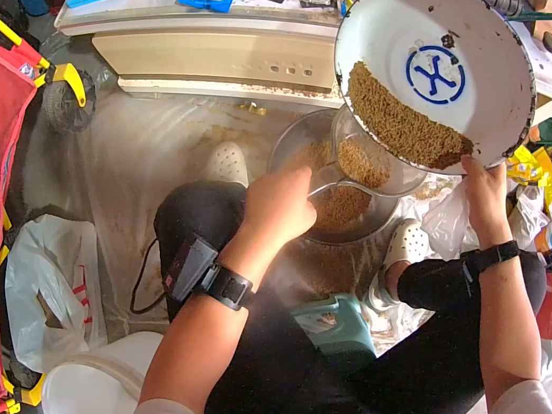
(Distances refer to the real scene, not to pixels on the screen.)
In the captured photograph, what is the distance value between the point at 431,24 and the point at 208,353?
457 millimetres

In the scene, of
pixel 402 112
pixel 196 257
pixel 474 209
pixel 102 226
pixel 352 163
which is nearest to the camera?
pixel 196 257

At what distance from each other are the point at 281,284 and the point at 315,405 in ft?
1.531

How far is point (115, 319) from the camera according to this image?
82.0cm

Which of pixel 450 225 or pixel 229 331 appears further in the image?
pixel 450 225

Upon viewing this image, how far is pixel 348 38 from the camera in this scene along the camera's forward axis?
1.274ft

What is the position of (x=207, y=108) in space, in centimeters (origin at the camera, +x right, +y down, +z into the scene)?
(-20.3, -28.7, 91.0)

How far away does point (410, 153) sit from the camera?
17.24 inches

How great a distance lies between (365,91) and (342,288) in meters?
0.574

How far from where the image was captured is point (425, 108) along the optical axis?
405mm

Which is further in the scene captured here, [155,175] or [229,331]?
[155,175]

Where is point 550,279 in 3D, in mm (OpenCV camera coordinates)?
(846, 232, 717)

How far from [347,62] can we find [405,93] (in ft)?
0.306

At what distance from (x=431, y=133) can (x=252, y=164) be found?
0.571 metres

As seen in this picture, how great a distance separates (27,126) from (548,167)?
1.835 meters

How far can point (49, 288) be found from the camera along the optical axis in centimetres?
65.8

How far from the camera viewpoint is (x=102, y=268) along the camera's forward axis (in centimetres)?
84.2

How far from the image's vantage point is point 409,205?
0.864m

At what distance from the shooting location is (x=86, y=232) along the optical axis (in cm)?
81.1

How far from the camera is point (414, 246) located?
80.5 centimetres

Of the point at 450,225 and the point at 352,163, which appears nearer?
the point at 450,225

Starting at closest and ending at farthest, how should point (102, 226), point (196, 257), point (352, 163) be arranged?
1. point (196, 257)
2. point (352, 163)
3. point (102, 226)

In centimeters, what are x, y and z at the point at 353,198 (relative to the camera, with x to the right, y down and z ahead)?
(21.1, -2.1, 86.4)
